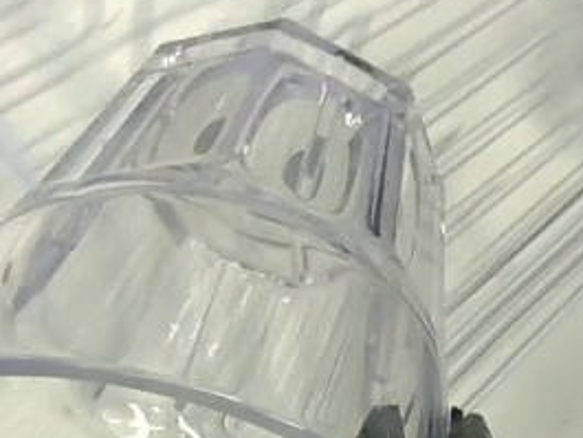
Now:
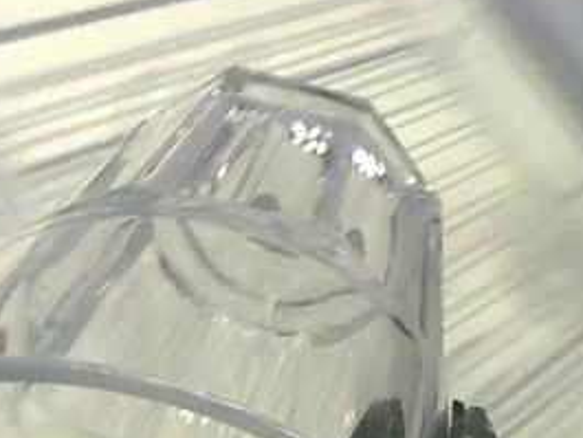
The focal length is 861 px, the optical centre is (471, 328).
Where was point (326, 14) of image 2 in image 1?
out of view
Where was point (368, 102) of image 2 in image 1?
out of view
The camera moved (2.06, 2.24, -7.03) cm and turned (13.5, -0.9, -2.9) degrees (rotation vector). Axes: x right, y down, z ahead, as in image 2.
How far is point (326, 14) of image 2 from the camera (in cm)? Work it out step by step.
In image 1: out of view, so can't triangulate
Depth by eye ≈ 66.1 cm
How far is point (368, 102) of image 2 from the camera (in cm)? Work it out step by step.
In image 1: out of view, so can't triangulate
Depth by eye ≈ 64.1 cm
